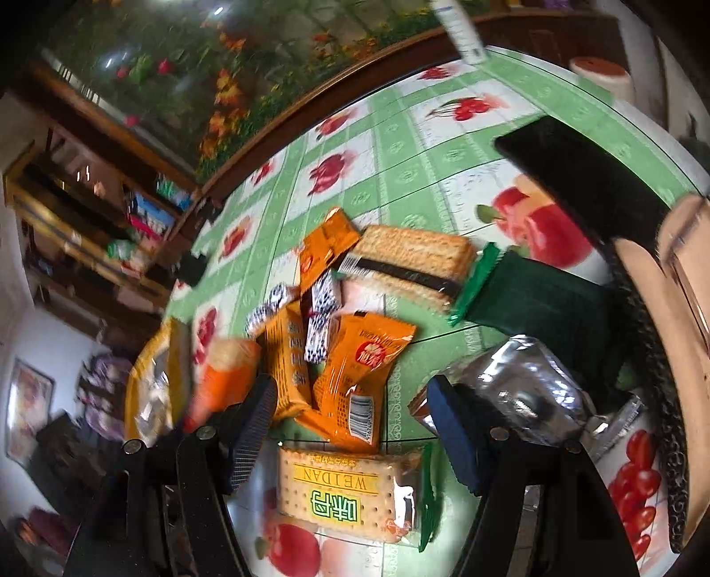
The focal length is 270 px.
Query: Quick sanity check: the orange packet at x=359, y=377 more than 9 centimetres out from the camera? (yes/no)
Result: yes
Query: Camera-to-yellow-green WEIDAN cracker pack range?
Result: The yellow-green WEIDAN cracker pack sits about 11.9 centimetres away.
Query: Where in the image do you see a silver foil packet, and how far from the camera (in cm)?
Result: x=518, y=390, 9.5 centimetres
